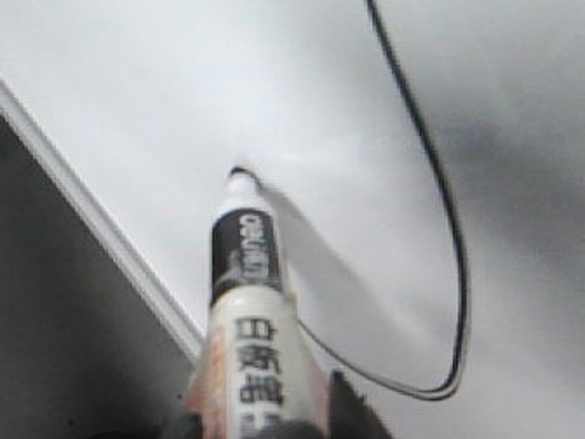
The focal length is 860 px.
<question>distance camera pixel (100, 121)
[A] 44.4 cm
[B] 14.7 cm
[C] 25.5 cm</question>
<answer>C</answer>
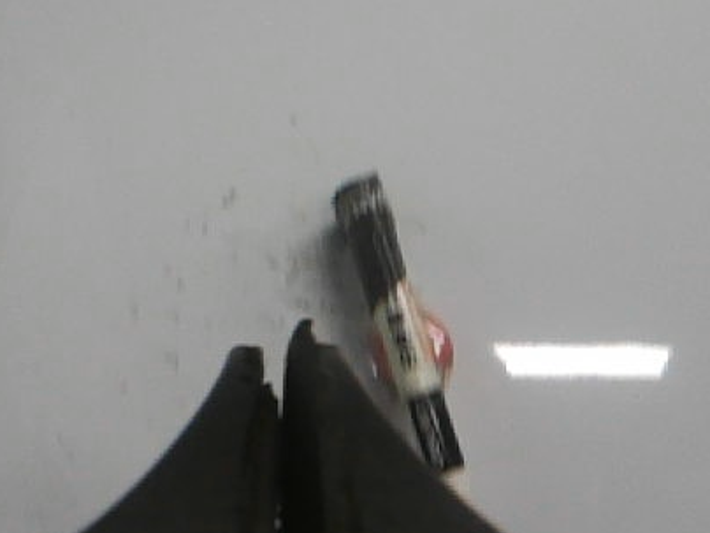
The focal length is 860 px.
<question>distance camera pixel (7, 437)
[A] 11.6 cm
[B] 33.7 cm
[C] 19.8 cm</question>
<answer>B</answer>
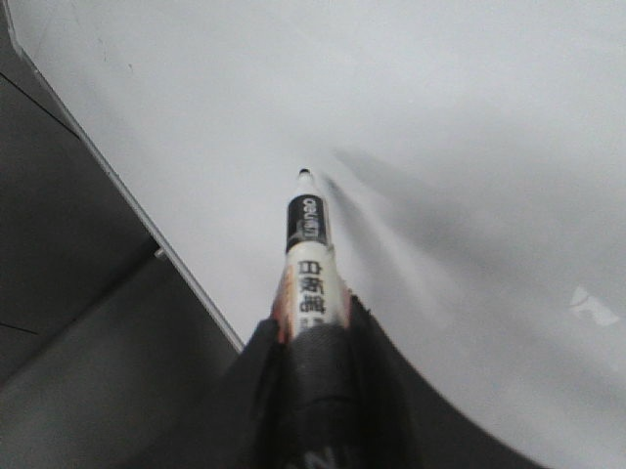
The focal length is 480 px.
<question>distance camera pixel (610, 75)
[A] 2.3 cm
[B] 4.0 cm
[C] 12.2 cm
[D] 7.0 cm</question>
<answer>C</answer>
